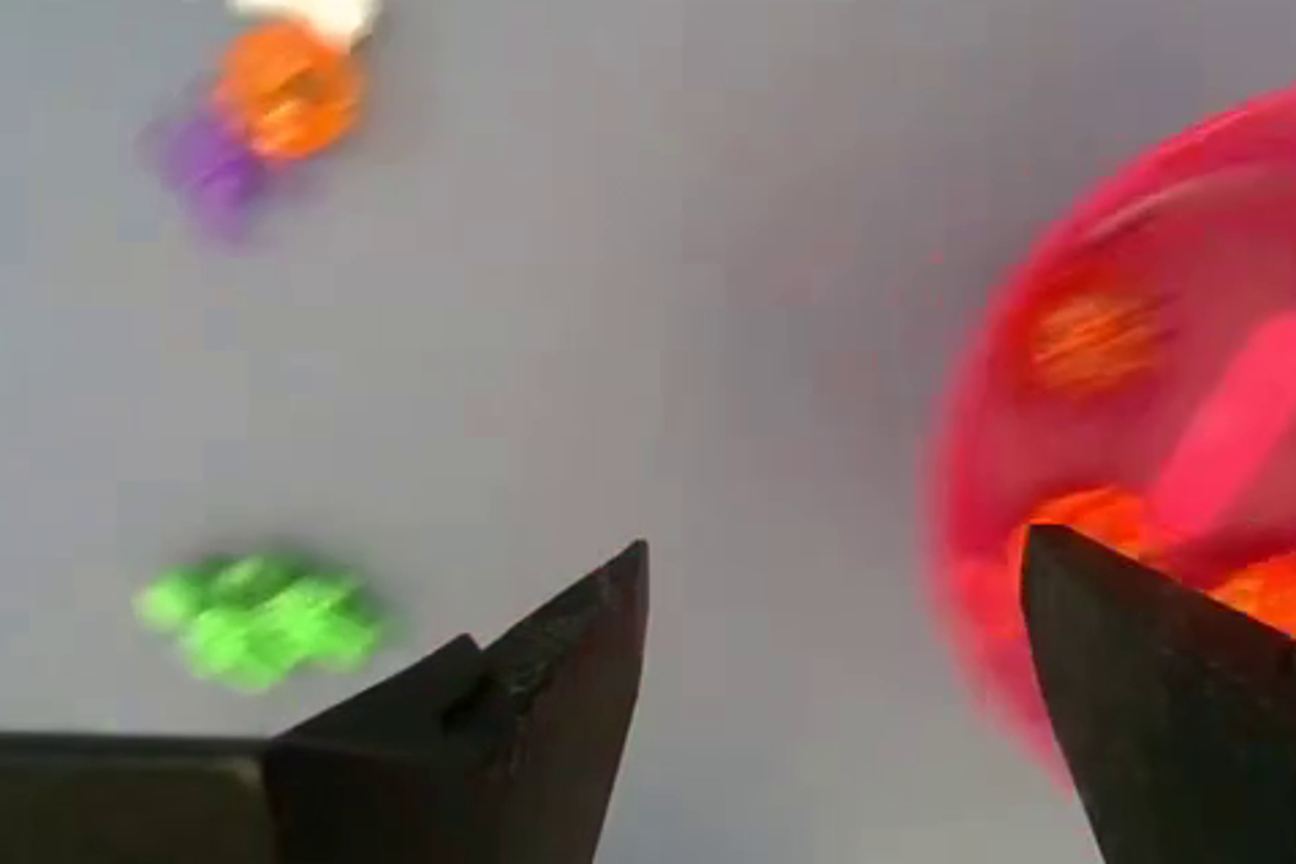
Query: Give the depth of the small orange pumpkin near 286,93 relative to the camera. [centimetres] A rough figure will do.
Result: about 17 cm
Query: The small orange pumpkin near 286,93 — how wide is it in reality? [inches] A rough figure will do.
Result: about 1 in
